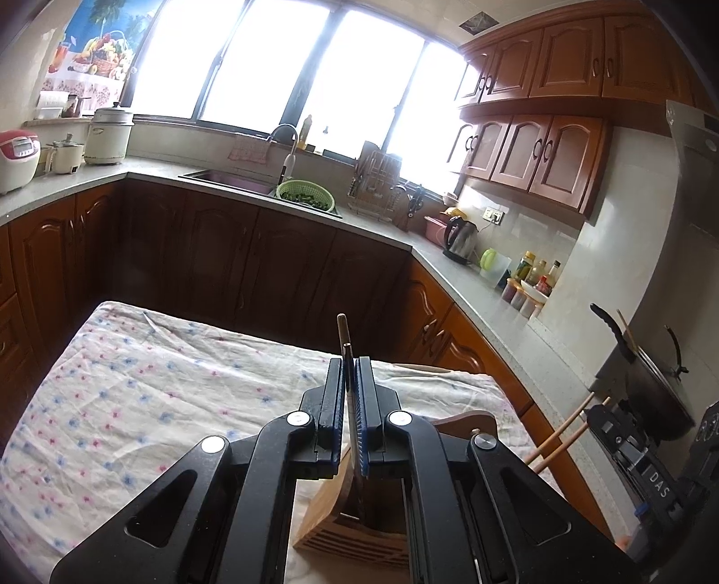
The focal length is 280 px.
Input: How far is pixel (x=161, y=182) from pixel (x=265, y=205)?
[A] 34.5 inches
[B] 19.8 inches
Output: B
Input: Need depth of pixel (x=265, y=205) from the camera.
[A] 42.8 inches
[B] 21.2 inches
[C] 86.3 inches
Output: A
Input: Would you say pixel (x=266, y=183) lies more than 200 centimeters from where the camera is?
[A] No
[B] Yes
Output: A
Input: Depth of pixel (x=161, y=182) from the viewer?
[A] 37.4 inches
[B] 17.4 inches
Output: A
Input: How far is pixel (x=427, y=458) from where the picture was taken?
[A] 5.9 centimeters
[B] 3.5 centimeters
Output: A
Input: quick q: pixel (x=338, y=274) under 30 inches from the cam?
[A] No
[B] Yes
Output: A
